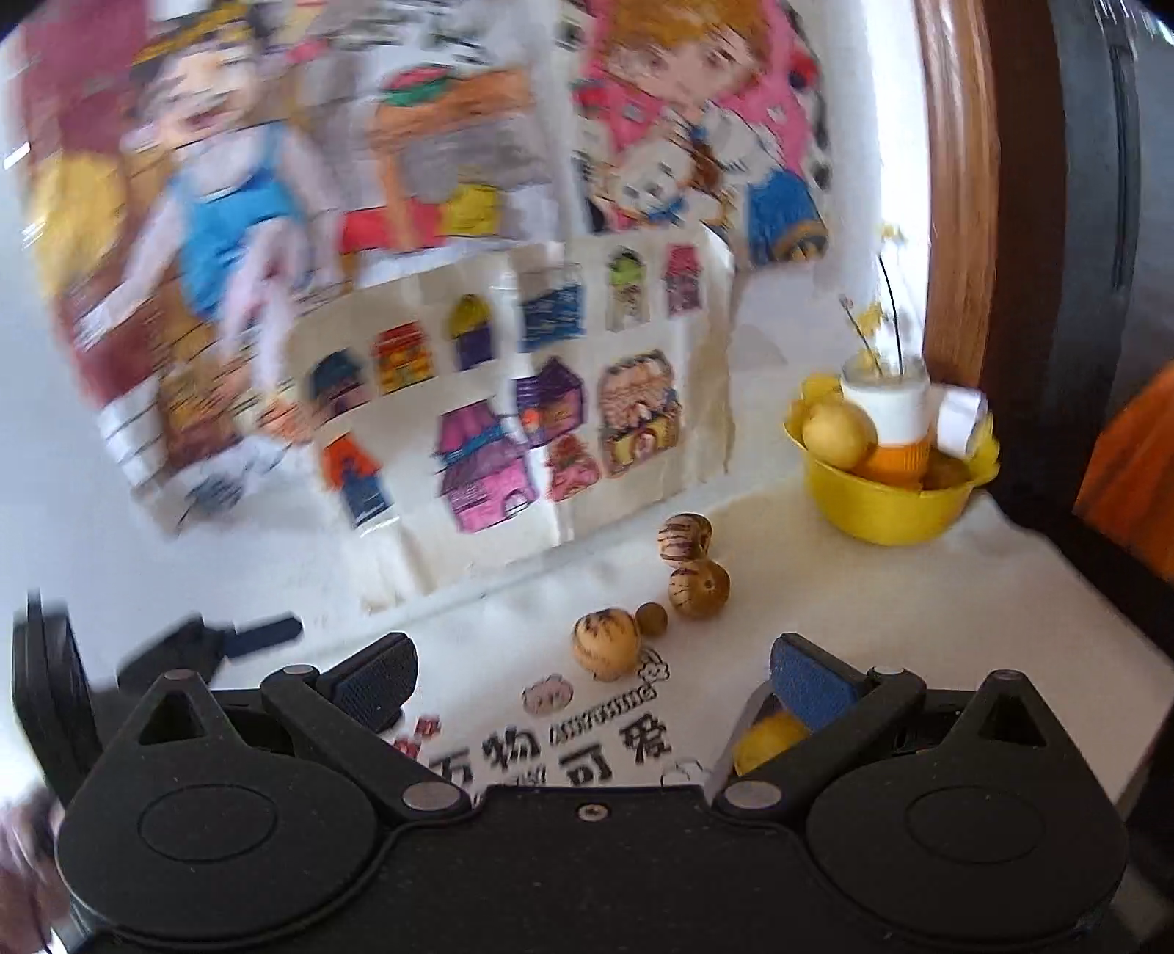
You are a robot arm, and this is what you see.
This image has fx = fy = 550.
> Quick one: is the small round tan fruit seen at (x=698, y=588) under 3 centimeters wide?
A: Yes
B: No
B
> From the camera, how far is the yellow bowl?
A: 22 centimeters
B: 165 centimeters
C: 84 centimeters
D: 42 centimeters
D
